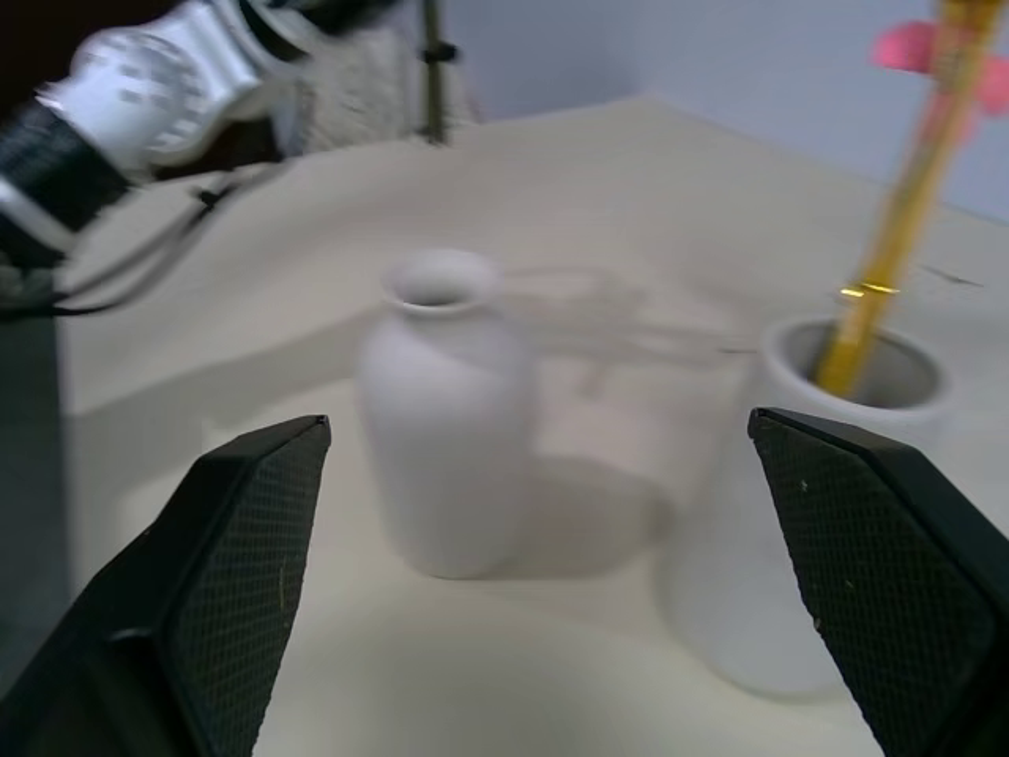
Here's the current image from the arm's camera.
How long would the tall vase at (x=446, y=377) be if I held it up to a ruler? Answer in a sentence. From one end to the other, the tall vase at (x=446, y=377) is roughly 14.4 cm.
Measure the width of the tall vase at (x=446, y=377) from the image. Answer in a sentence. From the image, the width of the tall vase at (x=446, y=377) is estimated at 6.8 cm.
